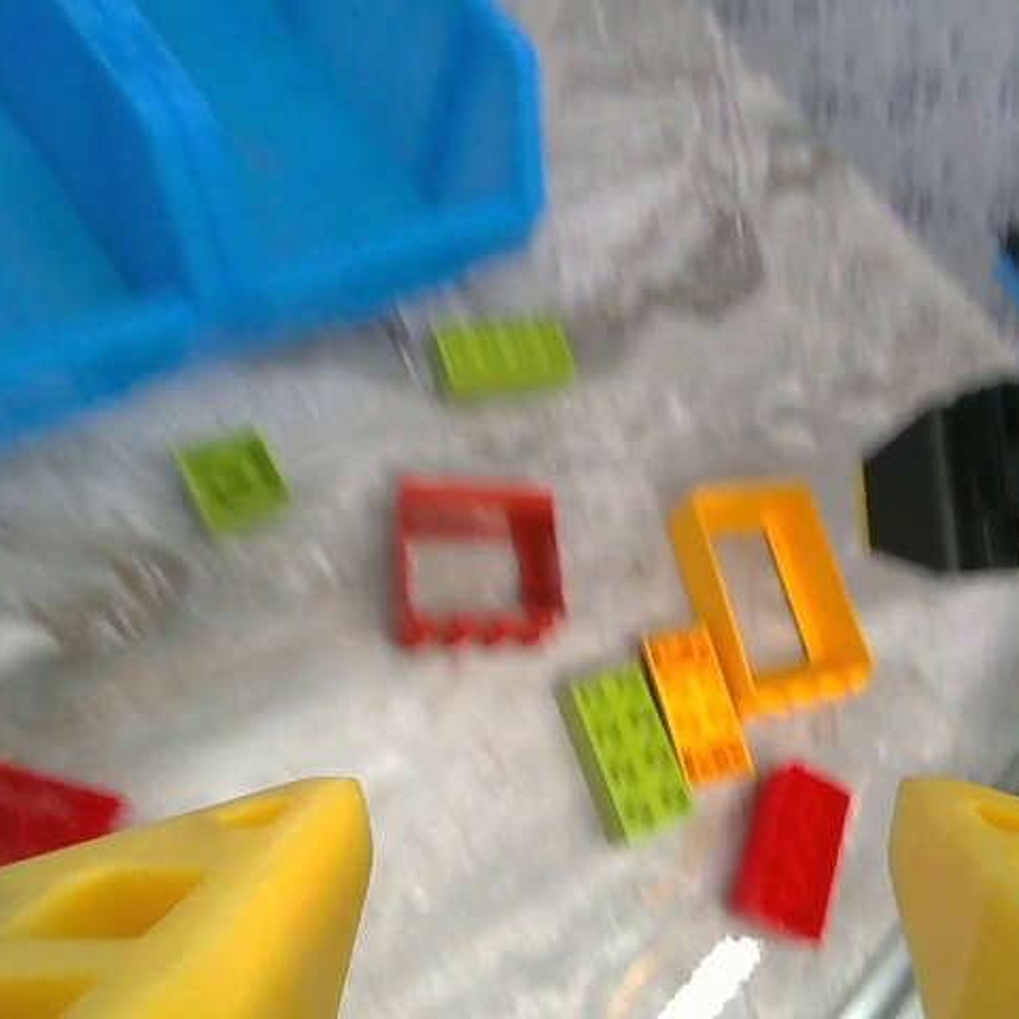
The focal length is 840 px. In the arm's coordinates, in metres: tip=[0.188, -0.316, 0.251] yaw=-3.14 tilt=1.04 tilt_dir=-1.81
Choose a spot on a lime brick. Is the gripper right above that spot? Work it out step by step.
Lime brick: at (623, 748)
Spot straight below the gripper: (364, 947)
Gap right in the picture ≈ 0.086 m
Gap up in the picture ≈ 0.072 m
Picture right, in the arm's axes = (cos(yaw), sin(yaw)) = (cos(-3.14), sin(-3.14)) = (-1.000, -0.002)
Picture up, in the arm's axes = (-sin(yaw), cos(yaw)) = (0.002, -1.000)
Move = gap right × picture right + gap up × picture up = 0.086 × (-1.000, -0.002) + 0.072 × (0.002, -1.000) = (-0.086, -0.072) m
New position = tip + move = (0.188, -0.316) + (-0.086, -0.072) = (0.102, -0.388) m
Length of the move = √((-0.086)² + (-0.072)²) = 0.112 m
Lined up (within 0.02 m)? 0.112 ≥ 0.02, so no
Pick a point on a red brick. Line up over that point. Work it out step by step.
Red brick: at (792, 843)
Spot straight below the gripper: (364, 947)
Gap right in the picture ≈ 0.158 m
Gap up in the picture ≈ 0.040 m
Picture right, in the arm's axes = (cos(yaw), sin(yaw)) = (cos(-3.14), sin(-3.14)) = (-1.000, -0.002)
Picture up, in the arm's axes = (-sin(yaw), cos(yaw)) = (0.002, -1.000)
Move = gap right × picture right + gap up × picture up = 0.158 × (-1.000, -0.002) + 0.040 × (0.002, -1.000) = (-0.158, -0.040) m
New position = tip + move = (0.188, -0.316) + (-0.158, -0.040) = (0.030, -0.356) m
Length of the move = √((-0.158)² + (-0.040)²) = 0.163 m
Lined up already (within 0.02 m)? 0.163 ≥ 0.02, so no
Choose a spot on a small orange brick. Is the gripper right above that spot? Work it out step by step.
Small orange brick: at (695, 714)
Spot straight below the gripper: (364, 947)
Gap right in the picture ≈ 0.117 m
Gap up in the picture ≈ 0.088 m
Picture right, in the arm's axes = (cos(yaw), sin(yaw)) = (cos(-3.14), sin(-3.14)) = (-1.000, -0.002)
Picture up, in the arm's axes = (-sin(yaw), cos(yaw)) = (0.002, -1.000)
Move = gap right × picture right + gap up × picture up = 0.117 × (-1.000, -0.002) + 0.088 × (0.002, -1.000) = (-0.117, -0.088) m
New position = tip + move = (0.188, -0.316) + (-0.117, -0.088) = (0.071, -0.404) m
Length of the move = √((-0.117)² + (-0.088)²) = 0.146 m
Lined up (within 0.02 m)? 0.146 ≥ 0.02, so no
